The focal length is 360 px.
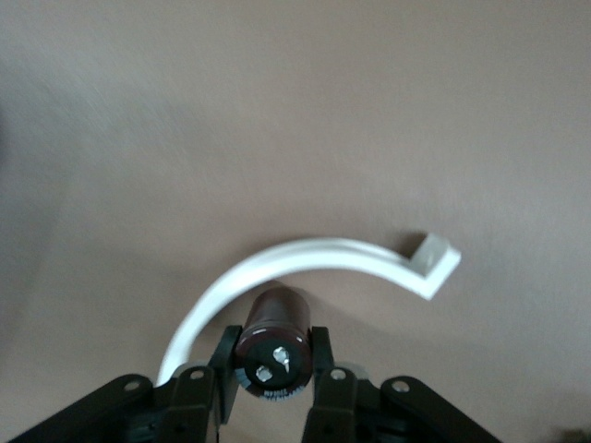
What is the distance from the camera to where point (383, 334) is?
7.48 inches

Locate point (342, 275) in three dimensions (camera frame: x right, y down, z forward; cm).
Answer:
(2.2, 2.6, 18.3)

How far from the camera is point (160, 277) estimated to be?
0.178 metres

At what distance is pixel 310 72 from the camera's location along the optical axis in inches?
6.62

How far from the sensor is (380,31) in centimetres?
16.8

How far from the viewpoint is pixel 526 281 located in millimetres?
191

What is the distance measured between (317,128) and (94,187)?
110 millimetres

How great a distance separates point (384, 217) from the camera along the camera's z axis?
0.181m

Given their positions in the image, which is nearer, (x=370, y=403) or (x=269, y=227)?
(x=370, y=403)

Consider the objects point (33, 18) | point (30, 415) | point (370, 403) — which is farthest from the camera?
point (30, 415)

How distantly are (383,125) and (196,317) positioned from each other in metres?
0.126

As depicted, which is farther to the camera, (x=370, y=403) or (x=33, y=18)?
(x=33, y=18)

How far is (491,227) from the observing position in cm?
18.5

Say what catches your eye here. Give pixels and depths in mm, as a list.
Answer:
- capacitor (273, 343): 133 mm
- white curved clip (305, 265): 164 mm

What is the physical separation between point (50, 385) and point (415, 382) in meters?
0.181

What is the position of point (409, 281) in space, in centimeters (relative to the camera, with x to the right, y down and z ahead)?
(5.2, 2.6, 16.8)

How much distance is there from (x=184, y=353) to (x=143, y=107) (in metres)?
0.115

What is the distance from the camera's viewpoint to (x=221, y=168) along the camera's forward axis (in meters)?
0.172
